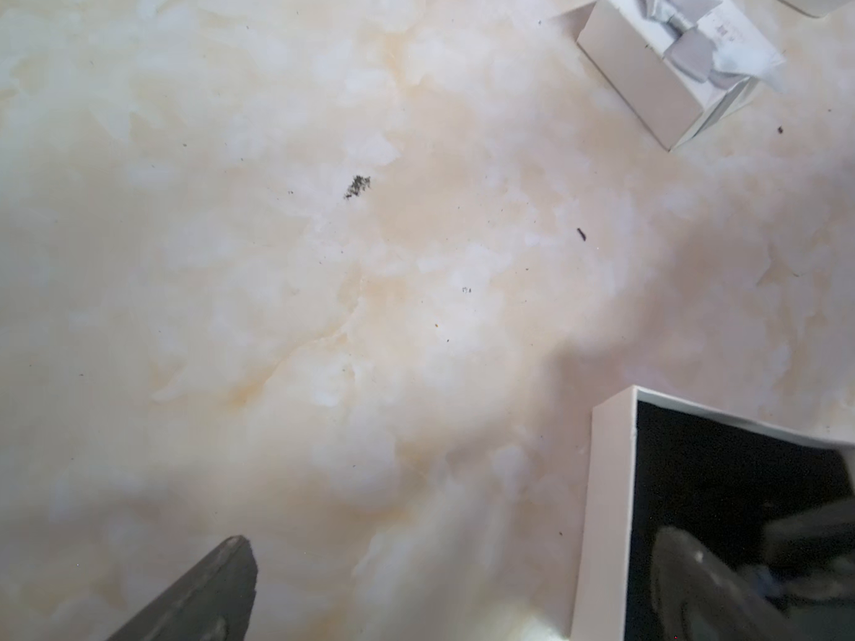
The grey bow @ column 681, row 54 sits toward which compass direction, west or east, if this photo was taken with the camera level and looking south?
west
Would you agree or disagree that, from the camera's view, the grey bow @ column 681, row 54 is not on the gripper's left?
agree
